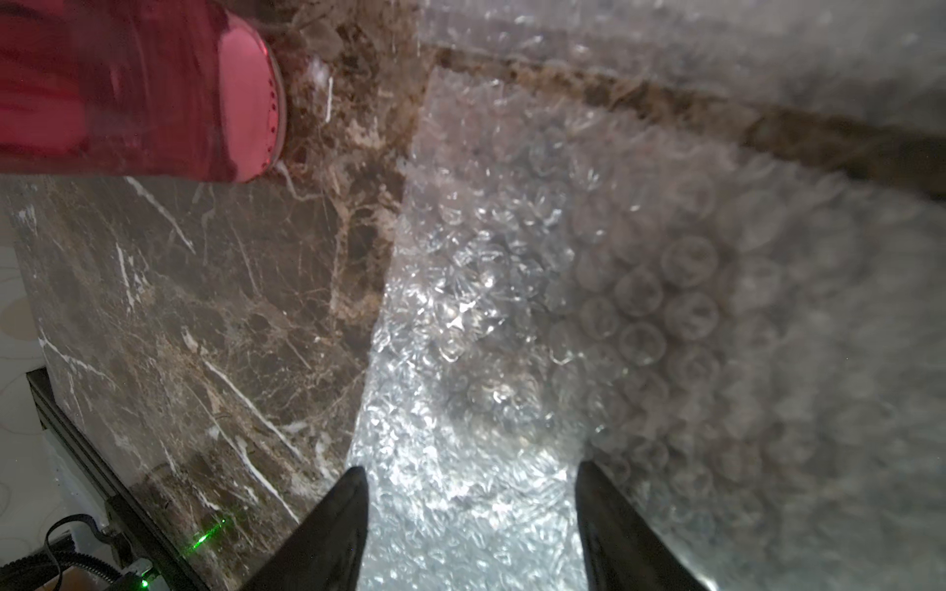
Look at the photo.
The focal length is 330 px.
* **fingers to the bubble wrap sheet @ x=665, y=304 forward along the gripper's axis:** 0.6 cm
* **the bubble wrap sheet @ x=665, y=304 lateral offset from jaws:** Right by 4.5 cm
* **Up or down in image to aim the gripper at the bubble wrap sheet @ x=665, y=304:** Up
